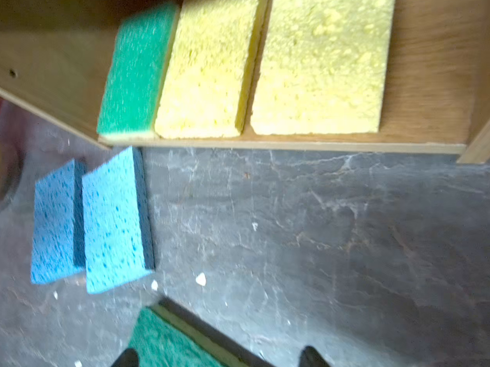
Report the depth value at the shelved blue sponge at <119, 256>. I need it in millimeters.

Approximately 244 mm.

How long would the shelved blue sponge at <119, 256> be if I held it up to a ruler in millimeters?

Approximately 122 mm.

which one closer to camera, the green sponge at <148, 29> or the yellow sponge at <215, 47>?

The yellow sponge.

